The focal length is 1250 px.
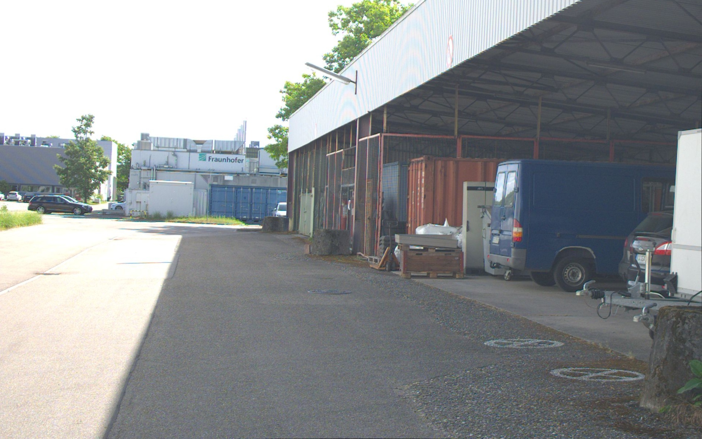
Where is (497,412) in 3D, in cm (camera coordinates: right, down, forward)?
(109, 143, 916)

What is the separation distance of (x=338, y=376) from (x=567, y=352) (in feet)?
9.93

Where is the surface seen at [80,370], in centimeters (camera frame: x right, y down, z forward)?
(-237, 136, 1108)

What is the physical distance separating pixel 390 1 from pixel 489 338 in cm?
5967

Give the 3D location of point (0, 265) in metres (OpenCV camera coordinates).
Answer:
(-7.49, 1.06, 26.95)

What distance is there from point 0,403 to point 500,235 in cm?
1526

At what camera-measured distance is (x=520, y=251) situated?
71.9 feet

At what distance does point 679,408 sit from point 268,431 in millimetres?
2832

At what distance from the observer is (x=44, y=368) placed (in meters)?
11.2

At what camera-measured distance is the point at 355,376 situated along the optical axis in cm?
1097

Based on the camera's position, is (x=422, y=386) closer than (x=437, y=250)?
Yes

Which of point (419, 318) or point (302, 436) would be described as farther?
point (419, 318)

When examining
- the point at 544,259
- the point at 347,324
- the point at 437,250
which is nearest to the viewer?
the point at 347,324

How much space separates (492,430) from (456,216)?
2074 cm

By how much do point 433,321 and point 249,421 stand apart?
7.73 meters

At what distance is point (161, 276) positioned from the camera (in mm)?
24250

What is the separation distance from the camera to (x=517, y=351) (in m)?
13.1

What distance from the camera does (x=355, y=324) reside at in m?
15.6

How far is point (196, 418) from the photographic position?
8787mm

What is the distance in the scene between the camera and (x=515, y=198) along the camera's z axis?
22540 mm

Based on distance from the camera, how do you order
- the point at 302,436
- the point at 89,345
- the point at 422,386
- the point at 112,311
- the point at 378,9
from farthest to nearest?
1. the point at 378,9
2. the point at 112,311
3. the point at 89,345
4. the point at 422,386
5. the point at 302,436

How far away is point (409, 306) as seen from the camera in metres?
18.3

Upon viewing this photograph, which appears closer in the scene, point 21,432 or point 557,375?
point 21,432
